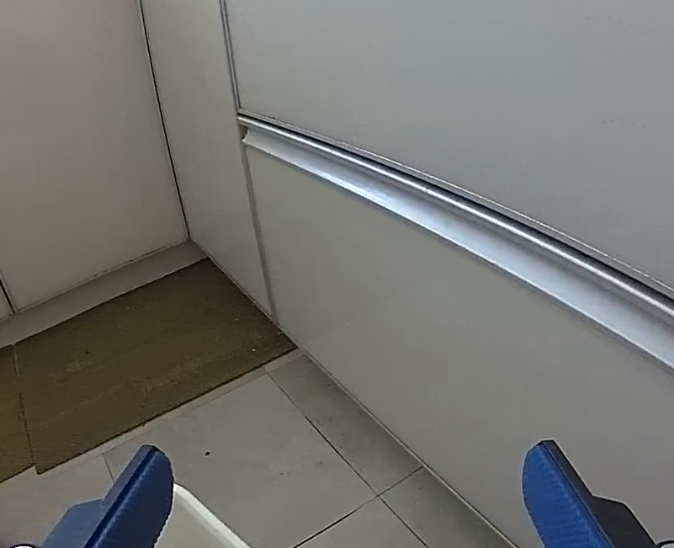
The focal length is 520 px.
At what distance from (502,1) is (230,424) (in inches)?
26.27

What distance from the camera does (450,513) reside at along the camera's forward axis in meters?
0.58

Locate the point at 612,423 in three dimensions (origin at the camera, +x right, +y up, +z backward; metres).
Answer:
(0.177, -0.093, -0.289)

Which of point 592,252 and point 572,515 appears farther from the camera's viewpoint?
point 592,252

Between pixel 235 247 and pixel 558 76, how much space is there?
0.64 meters

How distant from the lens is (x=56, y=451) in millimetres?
707

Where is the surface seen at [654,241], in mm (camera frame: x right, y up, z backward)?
(162, 20, -231)

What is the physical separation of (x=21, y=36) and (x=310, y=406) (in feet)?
2.63

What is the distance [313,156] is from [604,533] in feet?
1.54

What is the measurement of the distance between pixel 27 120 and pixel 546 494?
0.97m

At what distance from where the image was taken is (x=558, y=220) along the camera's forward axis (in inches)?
11.11

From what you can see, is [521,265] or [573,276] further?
[521,265]

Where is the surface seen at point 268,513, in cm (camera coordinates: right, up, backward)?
(-8.8, -30.1, -60.6)

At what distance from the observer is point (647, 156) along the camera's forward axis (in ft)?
0.72

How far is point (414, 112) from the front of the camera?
357 millimetres

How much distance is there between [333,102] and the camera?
43.6 cm

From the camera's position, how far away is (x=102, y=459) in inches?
27.41

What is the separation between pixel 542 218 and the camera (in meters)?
0.29

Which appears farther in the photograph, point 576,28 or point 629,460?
point 629,460

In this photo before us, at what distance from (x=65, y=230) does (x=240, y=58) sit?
56.2cm

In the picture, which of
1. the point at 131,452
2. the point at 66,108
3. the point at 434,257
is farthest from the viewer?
the point at 66,108

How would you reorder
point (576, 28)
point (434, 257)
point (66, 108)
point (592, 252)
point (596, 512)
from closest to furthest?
point (596, 512), point (576, 28), point (592, 252), point (434, 257), point (66, 108)

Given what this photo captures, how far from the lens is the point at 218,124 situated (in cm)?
69.1
